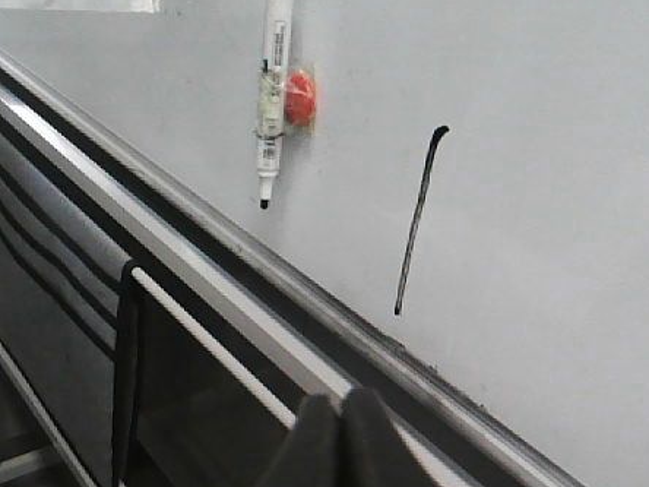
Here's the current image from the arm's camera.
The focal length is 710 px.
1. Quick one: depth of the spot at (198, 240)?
54.8 cm
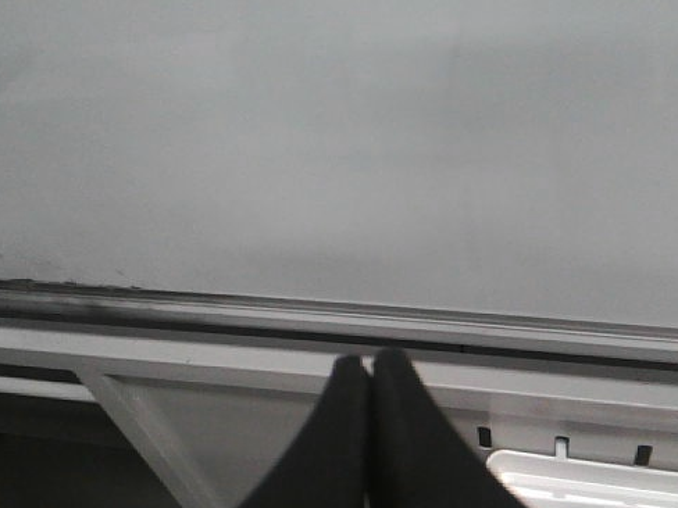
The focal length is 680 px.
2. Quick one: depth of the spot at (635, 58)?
18.6 cm
